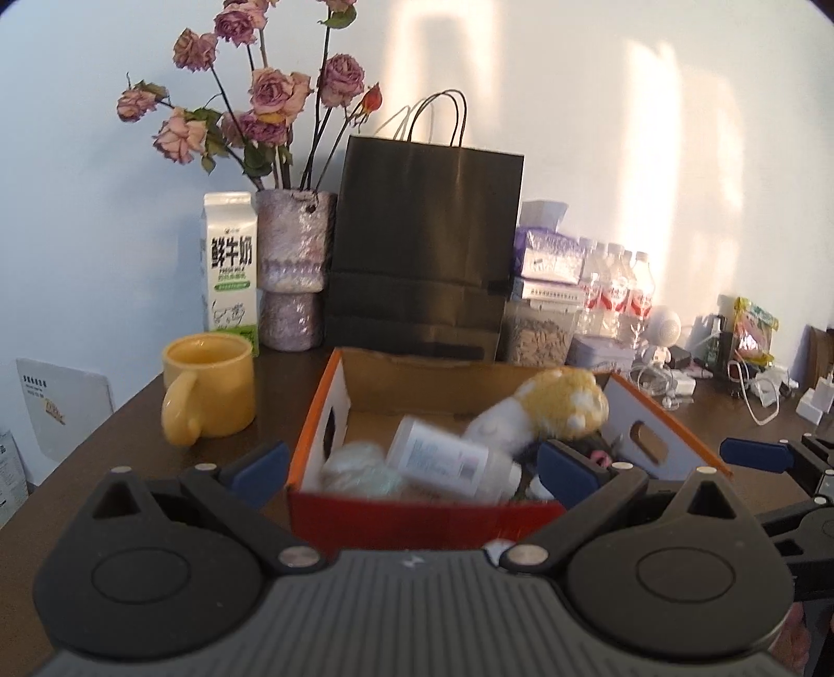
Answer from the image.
Operator: As the camera sees it, on which side, left or right, is the white bottle at (436,459) free to be touched without a sideways swipe also catching the yellow mug?
A. right B. left
Robot: A
Operator: To set a block down between the white bottle at (436,459) and the plush toy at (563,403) in the image, which side of the white bottle at (436,459) should it go on, right or left?
A. left B. right
Robot: B
Operator: If the image were flipped top to bottom before planning, on which side, left or right, would the yellow mug appear?
A. right B. left
Robot: B
Operator: If an object at the centre and the milk carton at (230,245) were listed from right to left, would the milk carton at (230,245) be listed before or after the centre object?
A. after B. before
Robot: A
Operator: Which image direction, right or left, takes a centred tool away from the plush toy?
A. left B. right
Robot: A
